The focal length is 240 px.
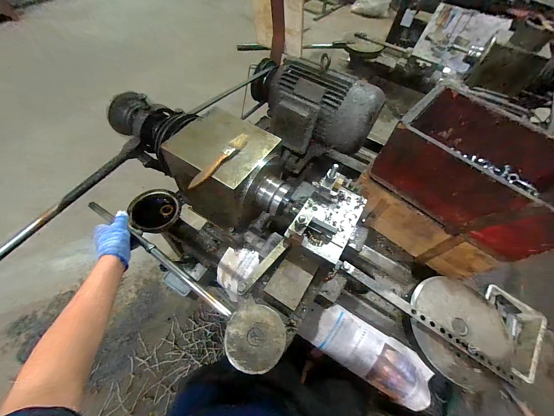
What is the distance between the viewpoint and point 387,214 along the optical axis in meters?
0.643

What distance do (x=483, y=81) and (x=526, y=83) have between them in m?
0.135

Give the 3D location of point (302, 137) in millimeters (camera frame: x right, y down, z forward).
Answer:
(70, -192, 638)

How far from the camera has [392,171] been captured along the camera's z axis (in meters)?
0.564

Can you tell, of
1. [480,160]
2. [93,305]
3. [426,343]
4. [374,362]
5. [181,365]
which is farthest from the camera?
[181,365]

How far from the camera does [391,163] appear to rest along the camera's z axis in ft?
1.815

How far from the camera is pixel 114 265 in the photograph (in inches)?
16.13

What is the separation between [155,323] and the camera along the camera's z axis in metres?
1.172

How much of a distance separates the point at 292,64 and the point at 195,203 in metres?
0.454

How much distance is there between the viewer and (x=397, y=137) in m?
0.510

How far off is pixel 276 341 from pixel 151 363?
1.042m

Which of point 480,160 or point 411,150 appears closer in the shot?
point 411,150

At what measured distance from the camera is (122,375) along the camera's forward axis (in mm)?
1048

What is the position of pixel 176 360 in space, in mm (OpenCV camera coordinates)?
(-465, 704, 1089)

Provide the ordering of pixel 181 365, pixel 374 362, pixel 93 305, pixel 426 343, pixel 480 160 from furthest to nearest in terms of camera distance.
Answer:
pixel 181 365
pixel 480 160
pixel 374 362
pixel 426 343
pixel 93 305

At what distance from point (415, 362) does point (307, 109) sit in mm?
632

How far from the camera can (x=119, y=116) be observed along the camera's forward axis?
0.549 m

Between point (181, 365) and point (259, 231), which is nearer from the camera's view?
point (259, 231)

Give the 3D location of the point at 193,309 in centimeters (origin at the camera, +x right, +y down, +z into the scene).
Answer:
(-42.7, 52.2, 121.0)

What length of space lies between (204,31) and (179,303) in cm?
148.7

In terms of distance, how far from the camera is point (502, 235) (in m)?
0.467

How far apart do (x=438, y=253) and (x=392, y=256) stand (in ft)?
0.372

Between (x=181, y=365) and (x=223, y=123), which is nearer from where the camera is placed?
(x=223, y=123)
